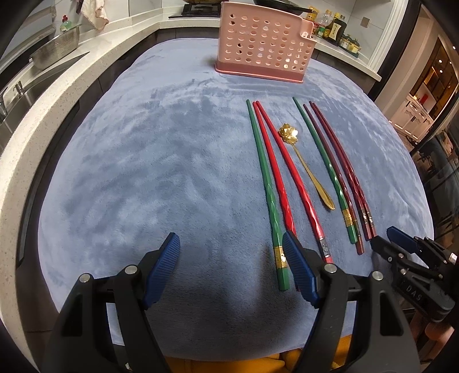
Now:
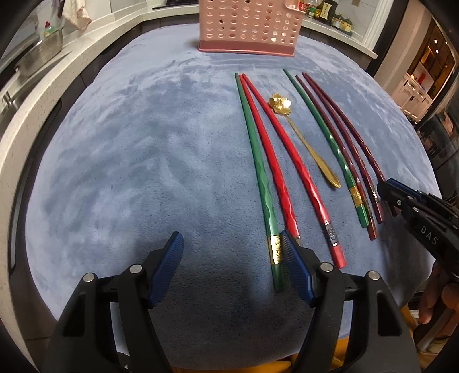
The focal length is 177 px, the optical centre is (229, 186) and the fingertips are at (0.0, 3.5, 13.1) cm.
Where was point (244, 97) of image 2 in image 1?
[257, 125]
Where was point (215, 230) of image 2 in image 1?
[232, 240]
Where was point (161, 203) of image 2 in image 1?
[186, 214]
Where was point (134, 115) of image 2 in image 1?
[160, 132]
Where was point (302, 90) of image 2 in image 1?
[308, 119]
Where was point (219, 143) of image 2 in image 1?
[236, 167]
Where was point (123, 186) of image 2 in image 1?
[150, 197]
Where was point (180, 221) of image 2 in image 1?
[202, 230]
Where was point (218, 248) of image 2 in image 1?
[233, 254]
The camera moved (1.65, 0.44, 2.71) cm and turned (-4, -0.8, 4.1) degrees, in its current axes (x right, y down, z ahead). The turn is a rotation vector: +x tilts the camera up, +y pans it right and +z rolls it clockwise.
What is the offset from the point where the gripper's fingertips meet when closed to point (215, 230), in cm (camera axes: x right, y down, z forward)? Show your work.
In image 1: (232, 240)
Lens distortion: small
Without the rotation = (232, 240) rotated by (4, 0.8, -4.1) degrees = (238, 226)
Disparity in x = 238 - 215 = 23 px
Pixels from centre = 238 - 229 = 9 px
Depth = (focal length × move right - pixels from centre × move ahead) / disparity = (177 × 1.65 - 9 × 2.71) / 23 = (292.05 - 24.39) / 23 = 267.66 / 23 = 11.6 cm
Right of the camera = (x - centre x) × depth / focal length = (215 - 229) × 11.6 / 177 = -0.9 cm
Down from the camera = (y - centre y) × depth / focal length = (230 - 186) × 11.6 / 177 = 2.9 cm
From the fingertips = (right, down, depth) - fingertips = (-0.9, 2.9, 11.6) - (0.0, 3.5, 13.1) = (-0.9, -0.6, -1.5) cm
If I closed now, would that point be between the fingertips? yes
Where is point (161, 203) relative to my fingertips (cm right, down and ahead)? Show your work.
In image 1: (186, 214)
Lens distortion: too large to triangulate
Estimated depth ≈ 12.2 cm
Right of the camera ≈ -5.0 cm
Down from the camera ≈ 1.3 cm
From the fingertips = (right, down, depth) - fingertips = (-5.0, 1.3, 12.2) - (0.0, 3.5, 13.1) = (-5.0, -2.2, -0.9) cm
If I closed now, would that point be between the fingertips? no
